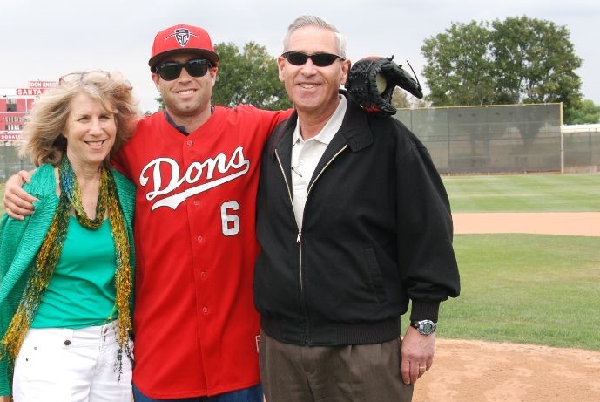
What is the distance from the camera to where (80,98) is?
3.32m

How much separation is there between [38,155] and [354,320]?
4.66 ft

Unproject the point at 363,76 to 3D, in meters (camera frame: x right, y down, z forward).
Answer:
(0.22, -0.44, 3.12)

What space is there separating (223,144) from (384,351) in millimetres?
1031

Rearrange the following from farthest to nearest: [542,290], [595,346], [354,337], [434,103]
[434,103]
[542,290]
[595,346]
[354,337]

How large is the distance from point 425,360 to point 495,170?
146ft

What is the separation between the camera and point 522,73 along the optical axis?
63564mm

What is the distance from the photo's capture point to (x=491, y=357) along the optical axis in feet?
23.3

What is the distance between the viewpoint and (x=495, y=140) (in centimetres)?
4601

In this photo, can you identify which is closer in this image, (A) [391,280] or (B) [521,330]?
(A) [391,280]

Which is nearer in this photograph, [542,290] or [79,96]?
[79,96]

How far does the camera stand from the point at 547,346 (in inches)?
299

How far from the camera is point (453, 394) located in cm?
605

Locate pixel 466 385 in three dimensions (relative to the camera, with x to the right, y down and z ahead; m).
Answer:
(1.17, 1.30, 6.25)

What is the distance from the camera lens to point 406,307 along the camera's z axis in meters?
3.19

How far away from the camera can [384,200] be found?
311cm

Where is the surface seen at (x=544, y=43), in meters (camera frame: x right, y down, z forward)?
(16.97, -10.97, 62.88)

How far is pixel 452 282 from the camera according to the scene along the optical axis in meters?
3.12

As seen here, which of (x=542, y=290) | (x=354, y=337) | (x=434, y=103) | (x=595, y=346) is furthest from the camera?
(x=434, y=103)

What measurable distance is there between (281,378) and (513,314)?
20.7ft

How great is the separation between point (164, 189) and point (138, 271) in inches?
13.8

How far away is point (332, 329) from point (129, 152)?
1.13 m

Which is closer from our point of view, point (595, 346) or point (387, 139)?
point (387, 139)
